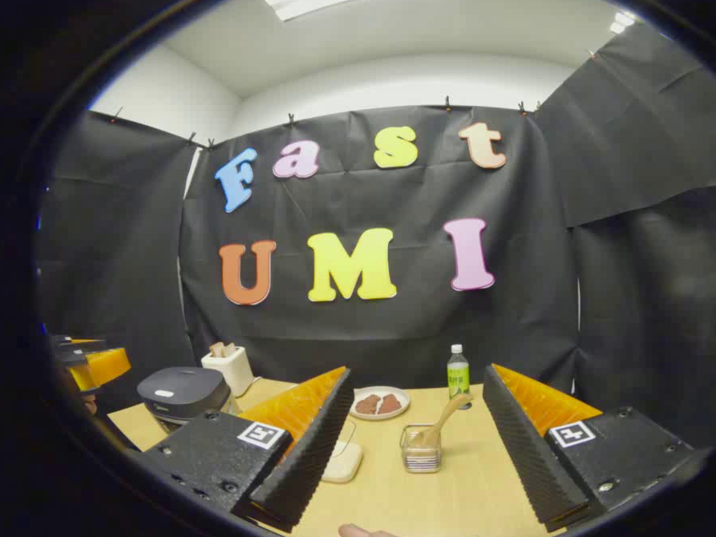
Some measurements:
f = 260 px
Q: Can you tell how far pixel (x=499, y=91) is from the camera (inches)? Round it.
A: Roughly 41in.
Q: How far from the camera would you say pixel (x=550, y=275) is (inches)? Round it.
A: The depth is 31in.
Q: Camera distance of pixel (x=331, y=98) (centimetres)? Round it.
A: Looks like 134cm.
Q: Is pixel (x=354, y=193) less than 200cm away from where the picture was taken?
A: Yes.
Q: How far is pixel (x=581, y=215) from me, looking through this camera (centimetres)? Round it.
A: The camera is 68cm from pixel (x=581, y=215).
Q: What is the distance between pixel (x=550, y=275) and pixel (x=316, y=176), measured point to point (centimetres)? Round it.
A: The distance is about 113cm.
